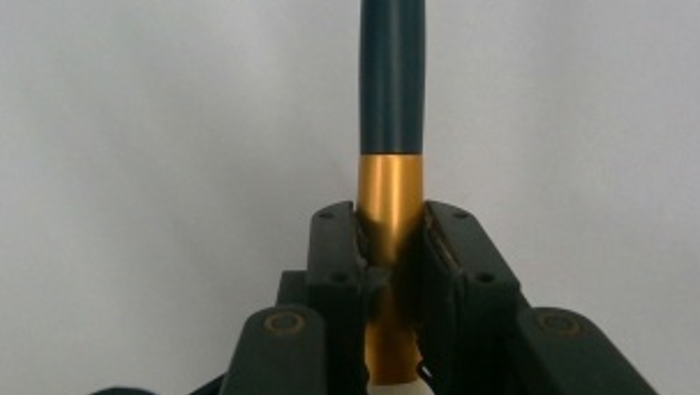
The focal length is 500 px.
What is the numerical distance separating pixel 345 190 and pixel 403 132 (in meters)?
0.077

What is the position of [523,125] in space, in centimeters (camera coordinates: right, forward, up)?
(5.4, 15.8, 2.2)

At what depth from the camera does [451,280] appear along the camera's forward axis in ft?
0.246

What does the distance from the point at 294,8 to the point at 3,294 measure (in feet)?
0.488

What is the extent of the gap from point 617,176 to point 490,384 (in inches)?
4.19

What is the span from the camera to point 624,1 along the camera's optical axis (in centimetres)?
15.4

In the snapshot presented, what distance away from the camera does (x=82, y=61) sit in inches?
7.06

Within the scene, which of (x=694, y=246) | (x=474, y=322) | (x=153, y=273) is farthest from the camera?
(x=153, y=273)

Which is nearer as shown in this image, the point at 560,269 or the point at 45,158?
the point at 560,269

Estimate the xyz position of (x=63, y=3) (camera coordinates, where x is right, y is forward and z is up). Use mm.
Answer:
(-102, 181, 69)

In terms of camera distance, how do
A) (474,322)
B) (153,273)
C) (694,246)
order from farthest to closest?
(153,273) → (694,246) → (474,322)

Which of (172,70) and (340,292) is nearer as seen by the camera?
(340,292)

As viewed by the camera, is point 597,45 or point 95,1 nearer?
point 597,45

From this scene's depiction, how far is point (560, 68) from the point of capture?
15.6cm

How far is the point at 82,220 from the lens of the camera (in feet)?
0.585

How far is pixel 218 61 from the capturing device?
0.172 metres

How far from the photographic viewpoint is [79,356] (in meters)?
0.178

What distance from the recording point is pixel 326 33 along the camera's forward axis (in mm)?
167

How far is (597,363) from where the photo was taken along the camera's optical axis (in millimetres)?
61

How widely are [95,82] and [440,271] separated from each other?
15.3 cm

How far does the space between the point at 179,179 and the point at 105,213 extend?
0.031m

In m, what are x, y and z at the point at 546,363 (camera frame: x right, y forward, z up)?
(0.024, 0.061, -0.020)
